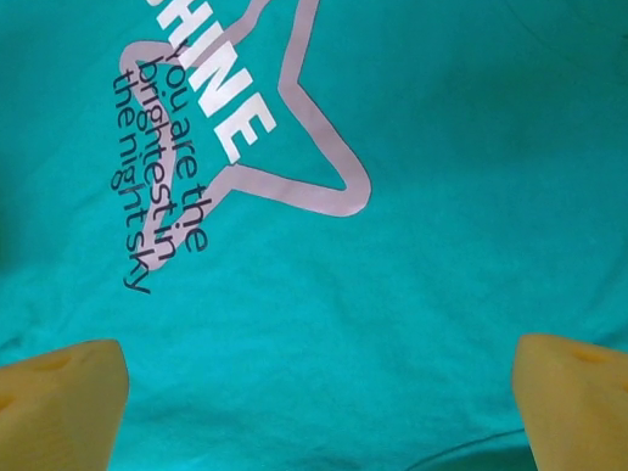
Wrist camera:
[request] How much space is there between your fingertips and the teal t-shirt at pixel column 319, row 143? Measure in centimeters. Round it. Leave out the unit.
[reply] 14
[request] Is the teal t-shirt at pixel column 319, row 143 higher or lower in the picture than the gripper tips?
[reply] higher
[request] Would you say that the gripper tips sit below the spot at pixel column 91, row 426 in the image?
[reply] no
